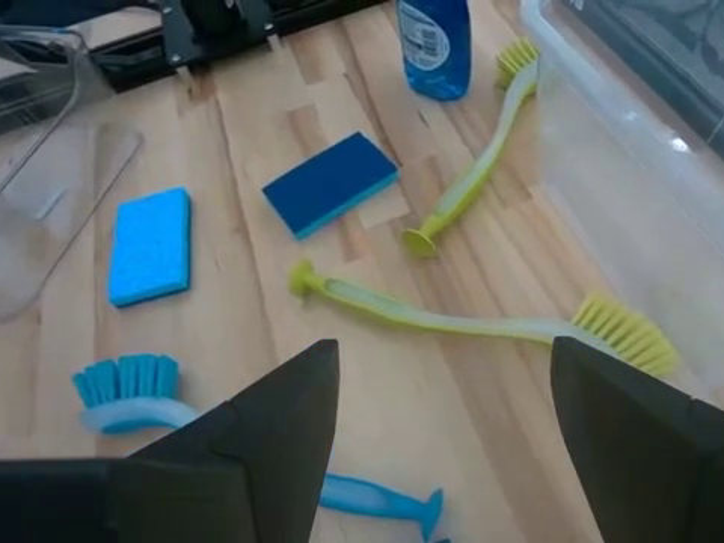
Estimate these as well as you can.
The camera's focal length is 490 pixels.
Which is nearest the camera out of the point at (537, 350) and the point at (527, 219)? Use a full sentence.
Depth-wise, of the point at (537, 350) and the point at (527, 219), the nearer is the point at (537, 350).
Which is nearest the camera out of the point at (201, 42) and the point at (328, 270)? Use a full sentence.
Depth-wise, of the point at (201, 42) and the point at (328, 270), the nearer is the point at (328, 270).
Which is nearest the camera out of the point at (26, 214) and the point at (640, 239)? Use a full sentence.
Depth-wise, of the point at (26, 214) and the point at (640, 239), the nearer is the point at (640, 239).
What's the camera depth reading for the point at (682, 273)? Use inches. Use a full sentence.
The z-distance from the camera to the point at (682, 273) is 9.8 inches.
